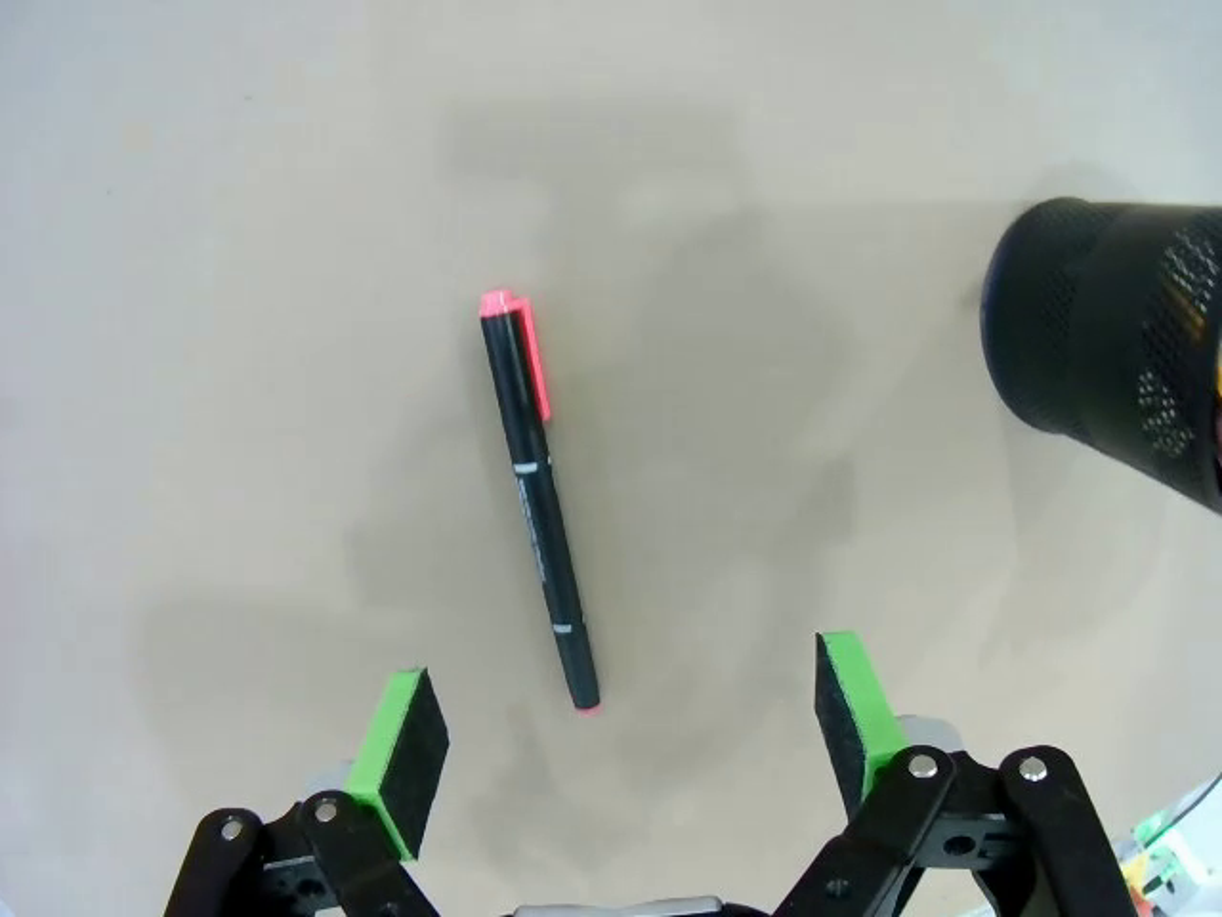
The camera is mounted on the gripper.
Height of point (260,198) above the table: 0.0 centimeters
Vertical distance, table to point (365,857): 12.9 centimeters
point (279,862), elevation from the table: 12.7 centimeters
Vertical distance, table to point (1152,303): 7.2 centimeters
